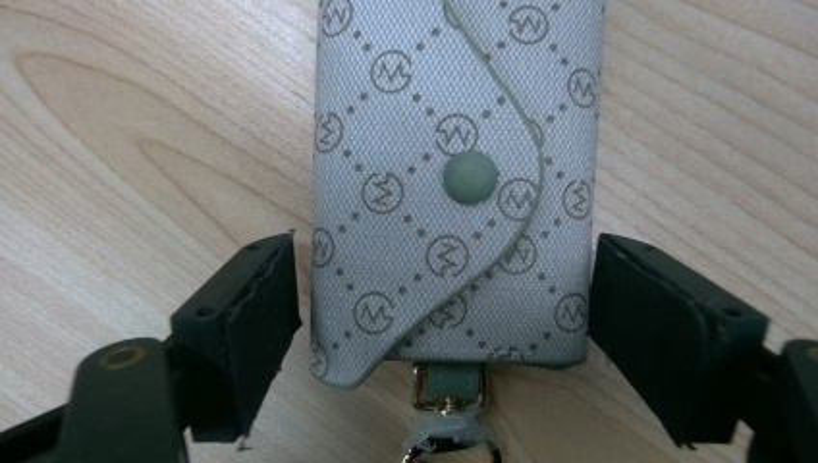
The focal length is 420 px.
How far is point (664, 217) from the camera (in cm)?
10.8
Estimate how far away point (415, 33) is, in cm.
8.2
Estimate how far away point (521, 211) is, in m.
0.083
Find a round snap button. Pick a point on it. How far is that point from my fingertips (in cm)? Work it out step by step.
Where the fingertips would meet: at (441, 255), depth ≈ 11.2 cm
Round snap button: at (454, 182), depth ≈ 8.2 cm
Ahead = object depth − fingertip depth = 8.2 − 11.2 = -3.0 cm
Right of the fingertips ≈ 0.0 cm
Down from the fingertips ≈ -1.6 cm
Distance = √(ahead² + right² + down²) = √((-3.0)² + 0.0² + (-1.6)²) = 3.4 cm
